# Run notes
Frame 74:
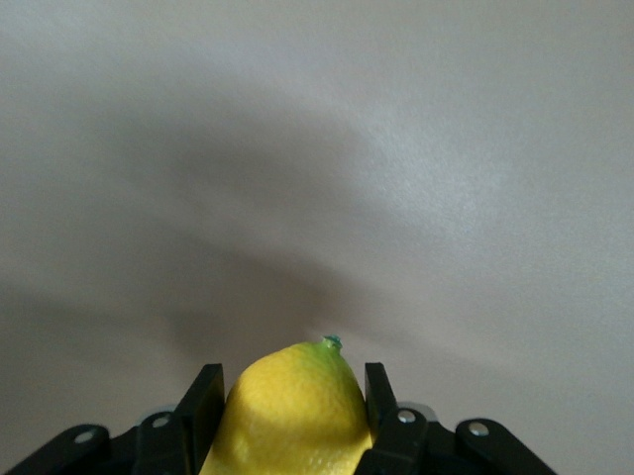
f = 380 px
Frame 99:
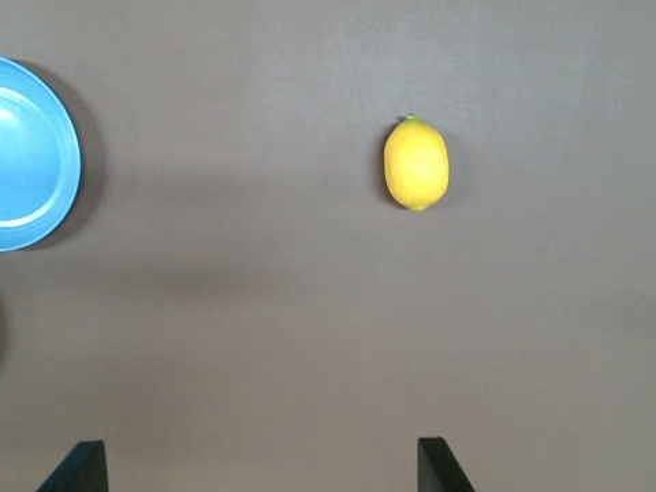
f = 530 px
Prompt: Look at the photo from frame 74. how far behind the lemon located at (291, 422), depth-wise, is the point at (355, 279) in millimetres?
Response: 80 millimetres

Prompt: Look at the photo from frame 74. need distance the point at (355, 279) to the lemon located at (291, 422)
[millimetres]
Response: 94 millimetres

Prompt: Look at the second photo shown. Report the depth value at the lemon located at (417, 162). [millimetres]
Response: 498 millimetres

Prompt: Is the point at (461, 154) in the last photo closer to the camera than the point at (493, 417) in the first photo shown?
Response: no

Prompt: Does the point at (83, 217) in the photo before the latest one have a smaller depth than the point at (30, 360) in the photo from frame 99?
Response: yes

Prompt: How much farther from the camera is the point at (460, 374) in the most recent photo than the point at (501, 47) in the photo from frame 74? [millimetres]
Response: 421 millimetres

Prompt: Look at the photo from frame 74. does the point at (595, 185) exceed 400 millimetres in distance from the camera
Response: no

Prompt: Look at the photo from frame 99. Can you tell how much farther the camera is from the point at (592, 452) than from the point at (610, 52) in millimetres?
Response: 93 millimetres

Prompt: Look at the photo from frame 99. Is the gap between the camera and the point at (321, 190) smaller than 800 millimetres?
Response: yes

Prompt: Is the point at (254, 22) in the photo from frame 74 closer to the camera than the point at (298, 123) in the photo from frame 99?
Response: yes

